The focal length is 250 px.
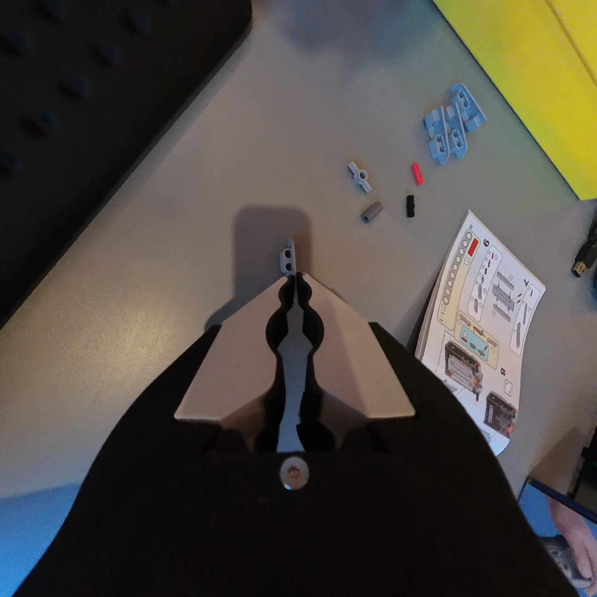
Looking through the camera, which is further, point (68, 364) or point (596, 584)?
point (596, 584)

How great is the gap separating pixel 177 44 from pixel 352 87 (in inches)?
4.50

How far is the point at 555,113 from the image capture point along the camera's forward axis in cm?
21.5

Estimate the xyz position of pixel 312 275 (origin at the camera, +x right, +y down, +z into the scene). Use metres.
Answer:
(0.010, -0.016, 0.170)

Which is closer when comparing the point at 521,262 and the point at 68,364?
the point at 68,364

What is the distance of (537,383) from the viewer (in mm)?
254

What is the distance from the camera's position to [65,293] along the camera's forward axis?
125 mm

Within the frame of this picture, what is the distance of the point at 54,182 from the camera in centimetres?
10.8

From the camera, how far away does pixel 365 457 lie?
0.172 feet

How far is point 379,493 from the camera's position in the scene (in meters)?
0.05

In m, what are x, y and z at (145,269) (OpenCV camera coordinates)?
(-0.084, -0.016, 0.137)

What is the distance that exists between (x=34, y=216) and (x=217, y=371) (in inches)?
4.32

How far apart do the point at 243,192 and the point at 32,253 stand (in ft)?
0.34

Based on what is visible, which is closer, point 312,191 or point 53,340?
point 53,340

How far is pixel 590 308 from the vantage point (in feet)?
0.93

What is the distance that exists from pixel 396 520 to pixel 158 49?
19.5 cm

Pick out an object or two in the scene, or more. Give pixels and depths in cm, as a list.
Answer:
- red pin [417,173]: 19.3 cm
- grey sleeve [372,211]: 17.7 cm
- grey table [161,290]: 14.0 cm
- grey cross connector [359,177]: 17.2 cm
- open instruction booklet [478,329]: 21.2 cm
- black pin [410,205]: 19.1 cm

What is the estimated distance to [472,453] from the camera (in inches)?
2.24
